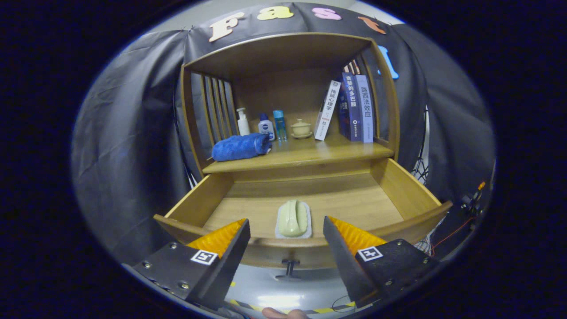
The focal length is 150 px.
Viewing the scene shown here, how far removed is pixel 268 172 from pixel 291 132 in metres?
0.26

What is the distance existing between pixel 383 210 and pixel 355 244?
27.1 cm

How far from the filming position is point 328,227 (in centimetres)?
12.7

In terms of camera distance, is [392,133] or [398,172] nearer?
[398,172]

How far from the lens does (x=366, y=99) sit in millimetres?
345

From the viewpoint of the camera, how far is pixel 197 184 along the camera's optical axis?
0.33 metres

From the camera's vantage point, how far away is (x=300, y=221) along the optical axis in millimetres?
274

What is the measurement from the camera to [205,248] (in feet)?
0.25

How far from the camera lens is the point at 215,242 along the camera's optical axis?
88 mm

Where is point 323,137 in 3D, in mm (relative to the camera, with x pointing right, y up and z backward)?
(127, 112, -488)

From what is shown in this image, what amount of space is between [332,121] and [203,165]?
0.55m

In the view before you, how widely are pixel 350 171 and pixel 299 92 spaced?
1.437 ft

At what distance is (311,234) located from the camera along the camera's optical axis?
0.25 meters

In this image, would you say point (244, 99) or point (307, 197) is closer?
point (307, 197)

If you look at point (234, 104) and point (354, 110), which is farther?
point (234, 104)

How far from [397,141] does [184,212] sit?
0.55 m

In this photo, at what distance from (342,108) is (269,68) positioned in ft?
1.18

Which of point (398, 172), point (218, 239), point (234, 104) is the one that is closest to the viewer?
point (218, 239)

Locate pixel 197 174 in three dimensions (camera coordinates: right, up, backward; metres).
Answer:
(-0.525, -0.059, -0.739)

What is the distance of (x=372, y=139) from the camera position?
39.7 cm

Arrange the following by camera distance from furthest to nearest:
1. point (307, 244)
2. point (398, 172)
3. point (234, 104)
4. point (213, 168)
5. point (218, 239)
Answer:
point (234, 104) > point (213, 168) > point (398, 172) > point (307, 244) > point (218, 239)

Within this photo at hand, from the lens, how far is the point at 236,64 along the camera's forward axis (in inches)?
14.23

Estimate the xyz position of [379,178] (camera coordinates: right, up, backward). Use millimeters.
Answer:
(274, -43, -365)
